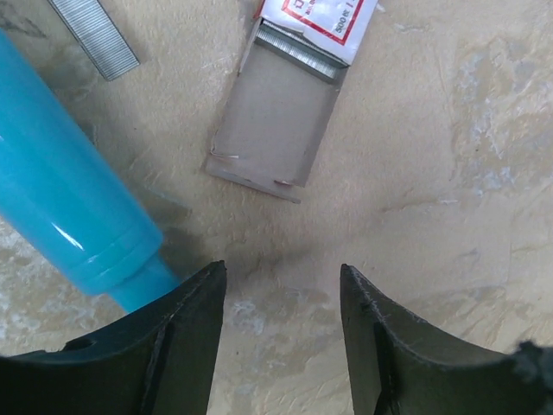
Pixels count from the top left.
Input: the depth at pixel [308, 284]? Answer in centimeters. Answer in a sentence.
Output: Relative to the camera, pixel [308, 284] sits at a depth of 17.5 cm.
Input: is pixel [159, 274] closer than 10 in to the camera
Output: yes
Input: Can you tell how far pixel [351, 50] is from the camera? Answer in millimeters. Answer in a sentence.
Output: From the lens, pixel [351, 50] is about 139 mm away.
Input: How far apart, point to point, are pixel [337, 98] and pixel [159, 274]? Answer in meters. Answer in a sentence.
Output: Taking depth into account, pixel [337, 98] and pixel [159, 274] are 0.098 m apart.
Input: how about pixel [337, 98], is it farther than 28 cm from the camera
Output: no
